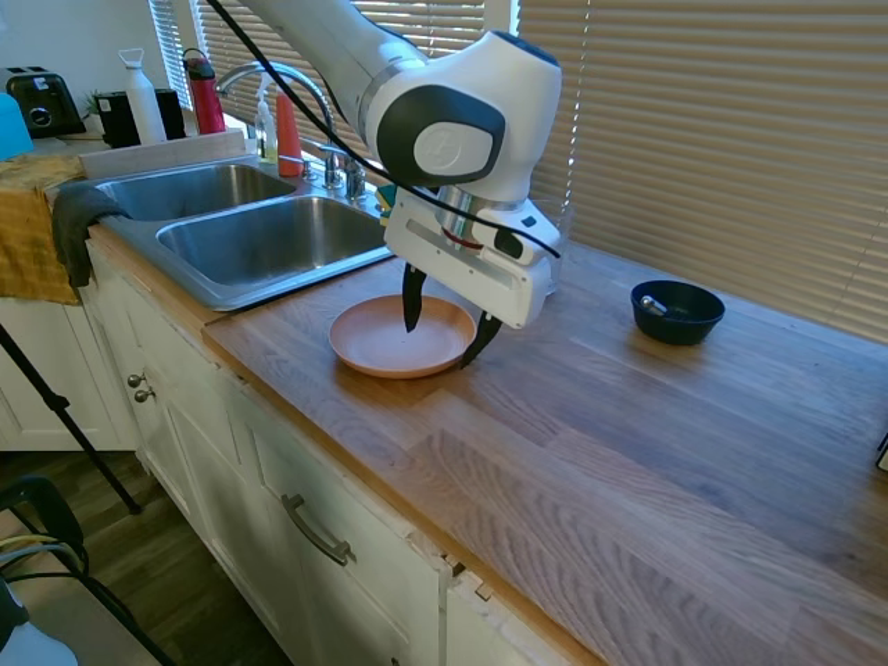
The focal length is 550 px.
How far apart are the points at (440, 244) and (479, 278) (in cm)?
5.8
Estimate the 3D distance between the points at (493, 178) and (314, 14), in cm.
19.9
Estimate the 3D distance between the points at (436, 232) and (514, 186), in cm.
11.0
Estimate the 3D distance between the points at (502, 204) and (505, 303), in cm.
10.3
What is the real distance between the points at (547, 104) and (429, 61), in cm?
10.6
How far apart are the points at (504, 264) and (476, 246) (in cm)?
3.7
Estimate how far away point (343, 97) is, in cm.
49.2
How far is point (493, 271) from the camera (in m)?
0.560
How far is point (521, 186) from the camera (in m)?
0.513
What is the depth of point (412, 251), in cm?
61.2
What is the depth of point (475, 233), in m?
0.526
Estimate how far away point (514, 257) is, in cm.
51.9
